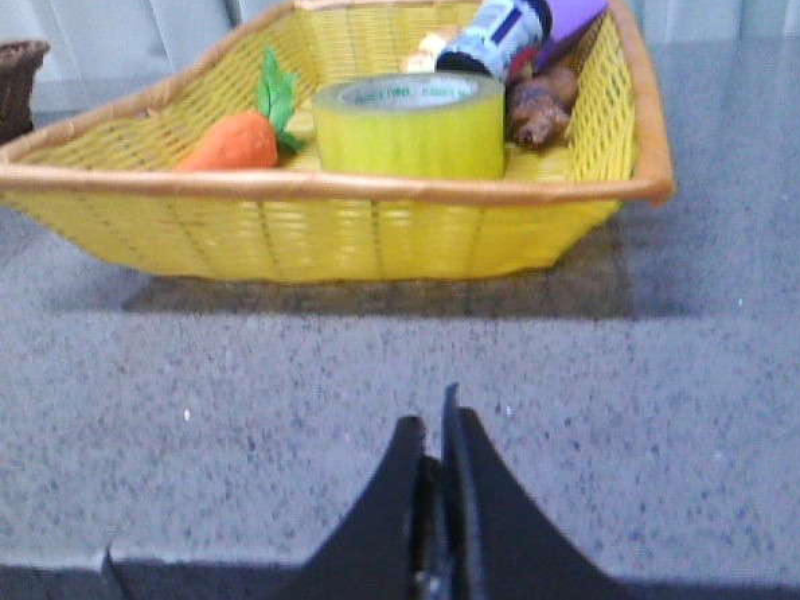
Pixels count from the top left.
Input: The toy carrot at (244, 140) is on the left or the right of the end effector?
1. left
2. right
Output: 1. left
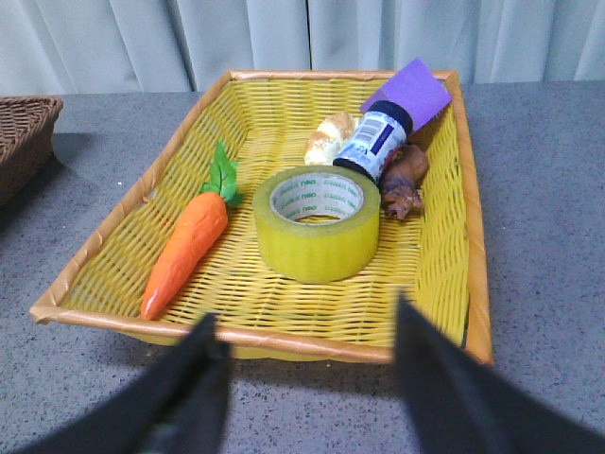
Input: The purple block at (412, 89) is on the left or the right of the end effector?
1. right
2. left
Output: 1. right
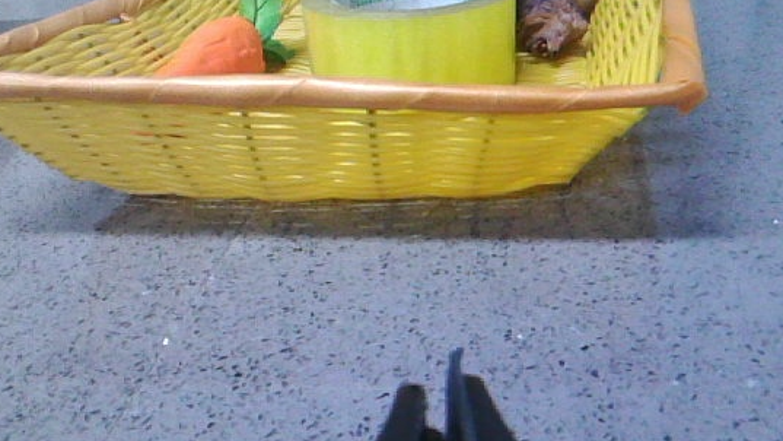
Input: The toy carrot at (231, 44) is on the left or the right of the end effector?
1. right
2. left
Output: 2. left
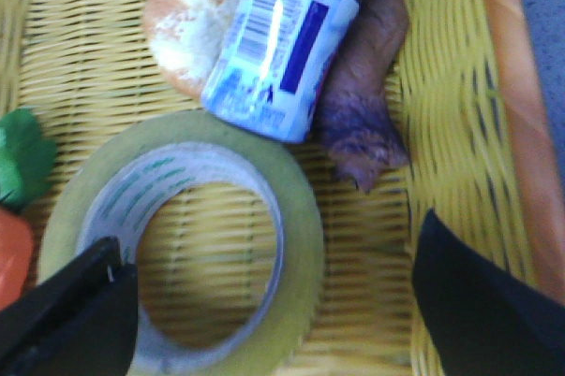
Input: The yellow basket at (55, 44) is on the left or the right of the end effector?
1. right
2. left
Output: 2. left
